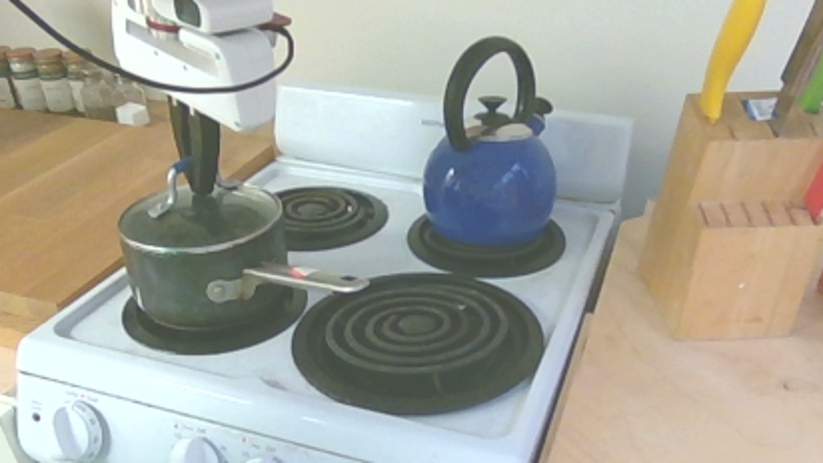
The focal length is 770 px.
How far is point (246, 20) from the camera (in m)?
0.591
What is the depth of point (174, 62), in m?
0.653
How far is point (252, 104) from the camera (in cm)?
61.6
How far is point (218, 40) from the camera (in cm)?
58.7
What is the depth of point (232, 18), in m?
0.582
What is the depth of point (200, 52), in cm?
62.5
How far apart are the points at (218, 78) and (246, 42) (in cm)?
3.9
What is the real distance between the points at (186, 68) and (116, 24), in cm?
10.9
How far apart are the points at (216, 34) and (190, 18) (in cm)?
2.2
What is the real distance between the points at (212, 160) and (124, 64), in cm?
11.9
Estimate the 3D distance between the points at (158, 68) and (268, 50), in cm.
12.5
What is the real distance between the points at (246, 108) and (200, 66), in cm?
5.8
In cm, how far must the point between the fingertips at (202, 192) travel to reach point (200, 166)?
3.8
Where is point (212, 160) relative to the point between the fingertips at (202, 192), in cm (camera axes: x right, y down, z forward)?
1.6, -2.5, -2.6
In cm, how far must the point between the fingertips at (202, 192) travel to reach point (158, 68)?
12.0
